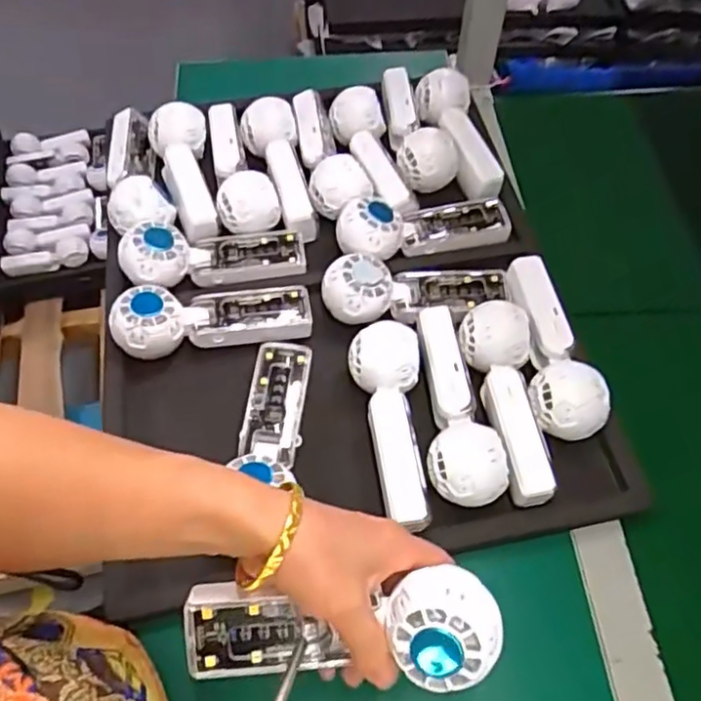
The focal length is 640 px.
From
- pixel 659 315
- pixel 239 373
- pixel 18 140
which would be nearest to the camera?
pixel 239 373

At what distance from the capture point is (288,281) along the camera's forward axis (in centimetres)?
62.6

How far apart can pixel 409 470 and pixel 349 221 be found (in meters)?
0.25

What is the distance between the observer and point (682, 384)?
617mm

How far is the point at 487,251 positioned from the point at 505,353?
0.15 m

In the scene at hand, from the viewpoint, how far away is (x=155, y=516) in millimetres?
315

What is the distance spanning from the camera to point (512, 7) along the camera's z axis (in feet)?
3.94

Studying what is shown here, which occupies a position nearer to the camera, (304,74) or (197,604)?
(197,604)

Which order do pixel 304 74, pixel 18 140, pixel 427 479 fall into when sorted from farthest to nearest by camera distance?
pixel 18 140, pixel 304 74, pixel 427 479

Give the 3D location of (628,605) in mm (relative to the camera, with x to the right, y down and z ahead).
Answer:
(213, 196, 493)

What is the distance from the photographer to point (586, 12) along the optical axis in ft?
3.99

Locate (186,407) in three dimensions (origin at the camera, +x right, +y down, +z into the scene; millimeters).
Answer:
(-141, 49, 555)

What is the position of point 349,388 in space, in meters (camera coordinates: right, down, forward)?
(-0.001, 0.033, 0.569)

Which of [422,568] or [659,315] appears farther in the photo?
[659,315]

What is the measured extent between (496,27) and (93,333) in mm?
1087

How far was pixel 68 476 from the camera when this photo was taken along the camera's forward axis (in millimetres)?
298

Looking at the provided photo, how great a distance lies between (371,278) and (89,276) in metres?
1.03

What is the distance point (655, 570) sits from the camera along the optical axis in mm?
592

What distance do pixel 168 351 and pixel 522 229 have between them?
15.23 inches

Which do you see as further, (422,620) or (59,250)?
(59,250)

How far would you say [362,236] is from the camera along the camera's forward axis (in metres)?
0.60

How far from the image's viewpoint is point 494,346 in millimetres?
540

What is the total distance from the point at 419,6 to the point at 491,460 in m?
1.29
